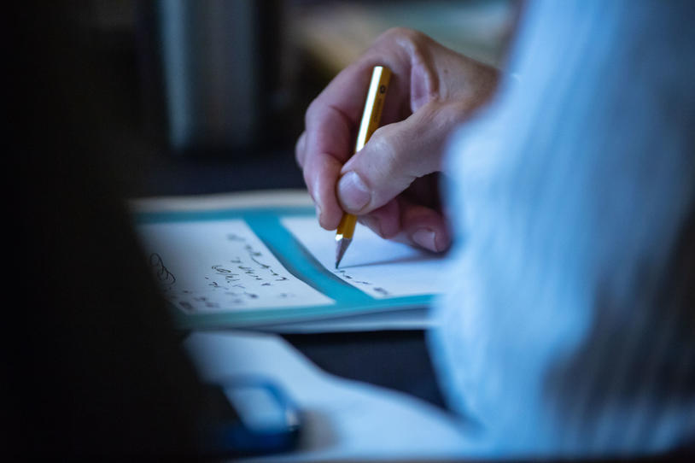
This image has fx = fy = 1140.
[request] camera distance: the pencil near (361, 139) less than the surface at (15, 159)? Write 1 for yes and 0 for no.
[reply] 0
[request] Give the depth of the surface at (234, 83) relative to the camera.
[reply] 64.8 centimeters
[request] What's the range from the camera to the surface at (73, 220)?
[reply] 25.8 centimeters
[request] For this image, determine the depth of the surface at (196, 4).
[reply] 63.4 centimeters
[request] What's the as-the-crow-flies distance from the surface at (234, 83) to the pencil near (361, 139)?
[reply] 19.4 centimeters
